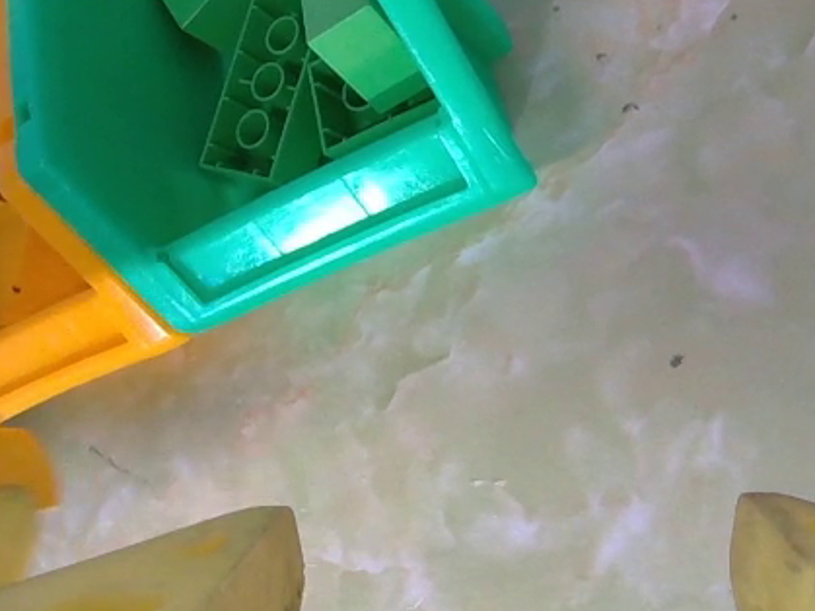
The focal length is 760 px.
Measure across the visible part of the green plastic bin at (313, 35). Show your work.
Physical size ≈ 13.7 cm
Endpoints: (12, 60), (501, 21)
Size in the image = √((501 - 12)² + (60 - 21)²) = 491 px
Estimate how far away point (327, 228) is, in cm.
20.5
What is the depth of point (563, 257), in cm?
21.7
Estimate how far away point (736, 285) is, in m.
0.195
